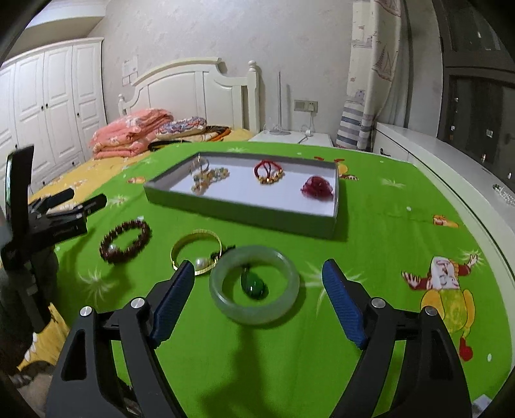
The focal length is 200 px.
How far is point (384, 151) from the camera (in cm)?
68.6
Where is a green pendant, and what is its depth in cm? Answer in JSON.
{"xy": [254, 284], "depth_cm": 16.6}
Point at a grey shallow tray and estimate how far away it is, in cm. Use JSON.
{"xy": [244, 210], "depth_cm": 23.1}
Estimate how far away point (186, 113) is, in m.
1.48
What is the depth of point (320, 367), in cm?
10.6
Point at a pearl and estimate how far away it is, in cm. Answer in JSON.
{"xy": [201, 263], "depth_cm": 18.4}
